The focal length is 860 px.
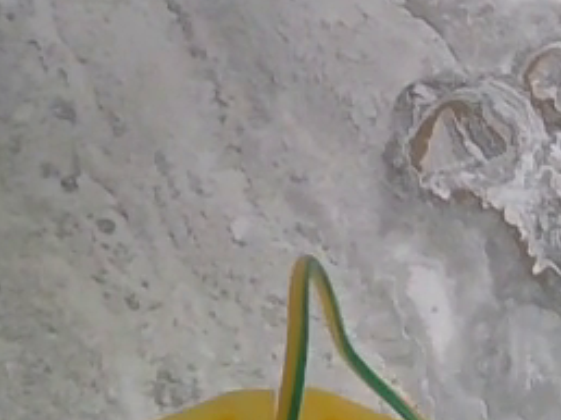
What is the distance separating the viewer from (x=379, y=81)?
140 mm

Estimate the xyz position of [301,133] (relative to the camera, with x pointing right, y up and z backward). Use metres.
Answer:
(0.003, 0.012, -0.135)

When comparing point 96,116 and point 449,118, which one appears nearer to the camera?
point 96,116

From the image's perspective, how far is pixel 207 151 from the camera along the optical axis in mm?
128

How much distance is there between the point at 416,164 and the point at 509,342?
0.040m

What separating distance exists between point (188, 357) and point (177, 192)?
2.5cm

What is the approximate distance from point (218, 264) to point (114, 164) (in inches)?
0.90

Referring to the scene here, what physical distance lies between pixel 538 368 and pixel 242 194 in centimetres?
7.1

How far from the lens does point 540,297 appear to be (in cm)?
16.2

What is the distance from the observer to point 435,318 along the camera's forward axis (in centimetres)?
15.2

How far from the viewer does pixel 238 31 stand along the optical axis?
0.127 m

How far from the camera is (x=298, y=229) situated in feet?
0.451

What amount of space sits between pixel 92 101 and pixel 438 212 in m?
0.063

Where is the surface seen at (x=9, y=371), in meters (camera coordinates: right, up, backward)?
(-0.038, -0.022, -0.120)

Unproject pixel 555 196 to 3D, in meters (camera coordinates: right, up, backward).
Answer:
(0.051, 0.003, -0.160)

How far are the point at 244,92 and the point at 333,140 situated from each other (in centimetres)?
1.8

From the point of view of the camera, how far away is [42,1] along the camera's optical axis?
0.114 metres

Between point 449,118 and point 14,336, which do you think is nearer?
point 14,336

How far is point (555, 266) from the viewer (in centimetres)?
16.3

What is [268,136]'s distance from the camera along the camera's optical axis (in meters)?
0.132
